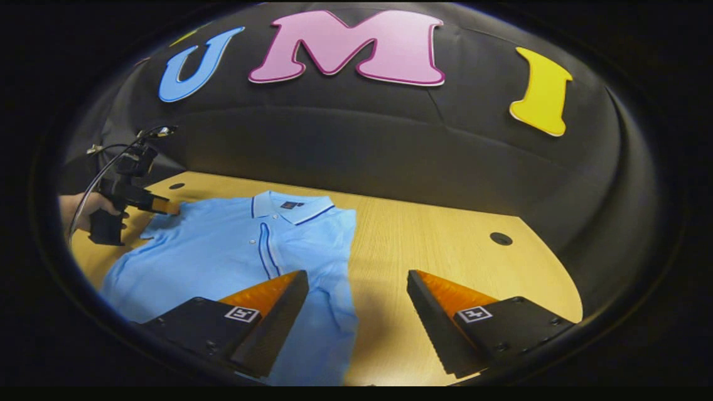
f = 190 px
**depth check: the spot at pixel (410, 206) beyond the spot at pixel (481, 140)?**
yes

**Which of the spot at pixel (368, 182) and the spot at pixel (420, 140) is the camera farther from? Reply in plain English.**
The spot at pixel (368, 182) lies farther out.

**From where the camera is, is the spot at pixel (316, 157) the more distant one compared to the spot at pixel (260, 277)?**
yes

